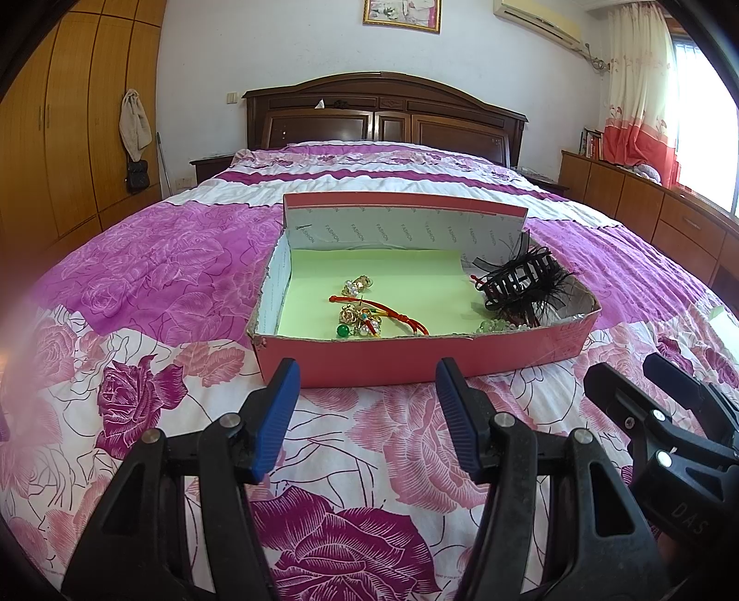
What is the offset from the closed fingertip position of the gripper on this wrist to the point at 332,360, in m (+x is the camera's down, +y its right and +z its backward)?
(0.003, -0.019, -0.030)

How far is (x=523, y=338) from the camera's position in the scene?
16.6cm

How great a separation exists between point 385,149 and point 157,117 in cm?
192.6

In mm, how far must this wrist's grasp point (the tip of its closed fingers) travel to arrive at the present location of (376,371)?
41

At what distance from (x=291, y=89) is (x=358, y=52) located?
532 millimetres

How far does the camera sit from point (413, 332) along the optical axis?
0.23m

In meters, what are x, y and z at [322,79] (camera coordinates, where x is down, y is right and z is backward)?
(-1.457, -0.290, -1.499)

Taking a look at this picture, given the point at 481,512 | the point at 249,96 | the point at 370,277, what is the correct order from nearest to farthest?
the point at 481,512 < the point at 370,277 < the point at 249,96

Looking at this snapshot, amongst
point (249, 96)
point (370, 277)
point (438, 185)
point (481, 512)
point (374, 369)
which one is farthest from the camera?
point (249, 96)

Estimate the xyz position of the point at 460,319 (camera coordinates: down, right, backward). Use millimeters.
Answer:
(22, 85, -243)

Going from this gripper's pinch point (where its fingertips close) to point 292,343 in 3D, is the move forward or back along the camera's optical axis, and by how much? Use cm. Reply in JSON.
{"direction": "forward", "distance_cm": 2.2}

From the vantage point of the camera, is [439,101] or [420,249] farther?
[439,101]

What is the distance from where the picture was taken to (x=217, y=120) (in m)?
1.61

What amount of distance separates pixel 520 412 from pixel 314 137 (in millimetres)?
1910

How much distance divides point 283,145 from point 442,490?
6.462ft

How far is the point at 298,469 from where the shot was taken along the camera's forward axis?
127 mm

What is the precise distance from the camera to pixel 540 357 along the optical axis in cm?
18.6

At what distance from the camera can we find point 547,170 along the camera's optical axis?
1858 millimetres

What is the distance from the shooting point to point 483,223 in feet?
0.95

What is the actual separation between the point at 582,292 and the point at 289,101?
2033 millimetres

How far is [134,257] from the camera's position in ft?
0.98

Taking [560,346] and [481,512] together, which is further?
[560,346]

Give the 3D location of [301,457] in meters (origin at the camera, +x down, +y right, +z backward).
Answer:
(0.089, -0.035, -0.133)

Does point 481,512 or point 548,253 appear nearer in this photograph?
point 481,512

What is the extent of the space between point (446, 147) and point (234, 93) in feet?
5.17

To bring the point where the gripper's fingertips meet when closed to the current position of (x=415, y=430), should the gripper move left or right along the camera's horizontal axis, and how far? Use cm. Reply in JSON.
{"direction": "right", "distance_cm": 3.0}

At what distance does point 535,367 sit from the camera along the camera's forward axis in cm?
19.4
